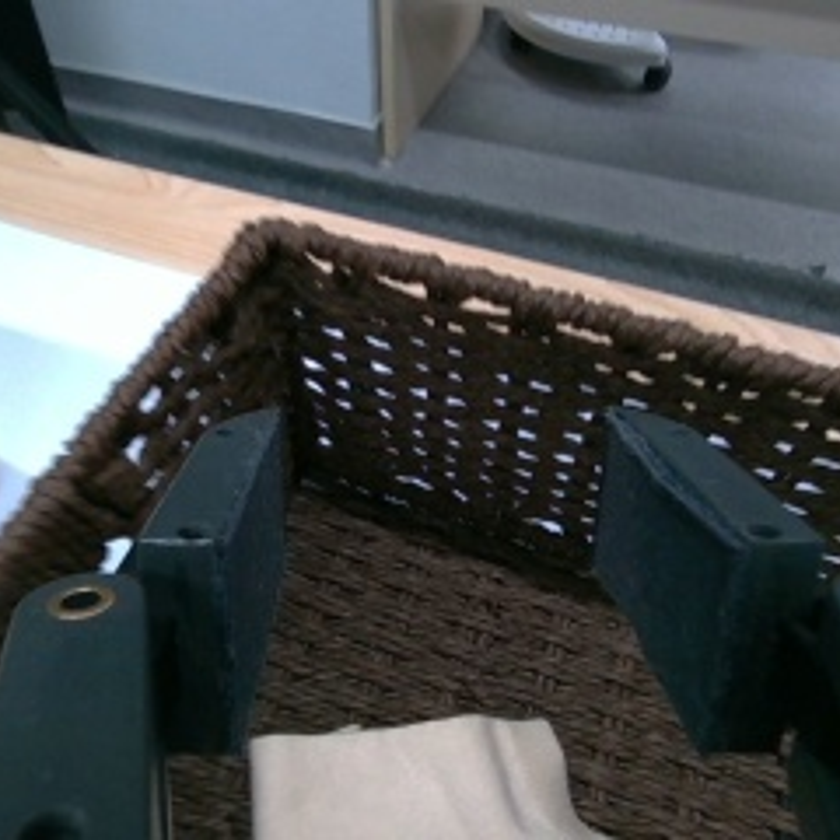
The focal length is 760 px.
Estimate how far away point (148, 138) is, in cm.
157.7
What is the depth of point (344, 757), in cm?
21.4
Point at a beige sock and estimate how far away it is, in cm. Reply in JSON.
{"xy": [411, 778], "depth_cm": 21.0}
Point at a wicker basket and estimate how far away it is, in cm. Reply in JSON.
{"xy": [481, 316], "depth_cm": 20.7}
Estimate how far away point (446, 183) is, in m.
1.47
